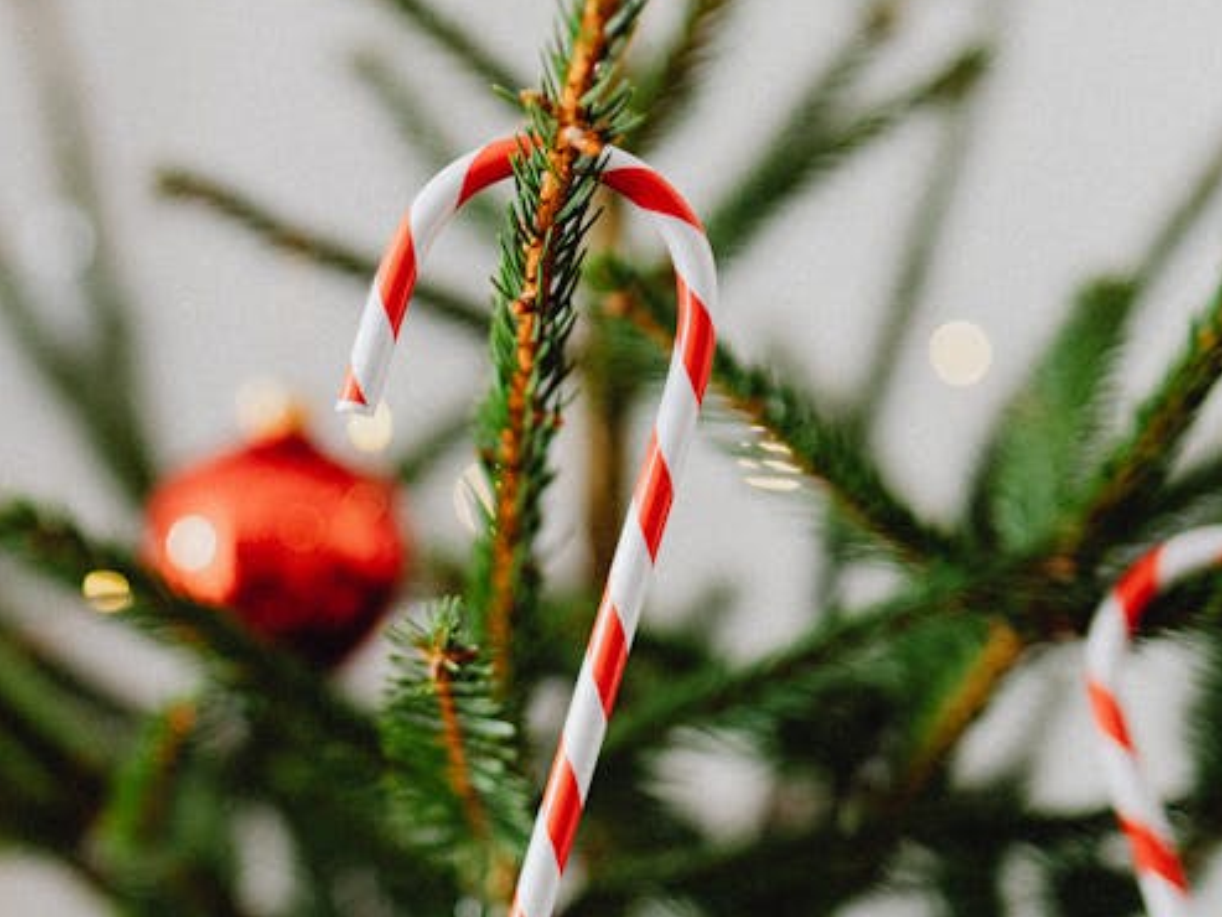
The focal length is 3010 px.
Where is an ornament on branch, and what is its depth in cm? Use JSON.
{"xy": [606, 620], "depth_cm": 45.7}
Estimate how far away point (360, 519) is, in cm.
58.8
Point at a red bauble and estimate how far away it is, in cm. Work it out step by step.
Location: (281, 541)
Edge pixels: (152, 496), (397, 583)
Size in pixels = sqrt((397 - 152)**2 + (583 - 496)**2) = 260 px
Real size ~ 5.1 cm
Distance = focal length * real size / size in pixels = 3010 * 5.1 / 260 = 59.0 cm
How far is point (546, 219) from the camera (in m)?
0.42
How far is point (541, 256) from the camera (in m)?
0.43
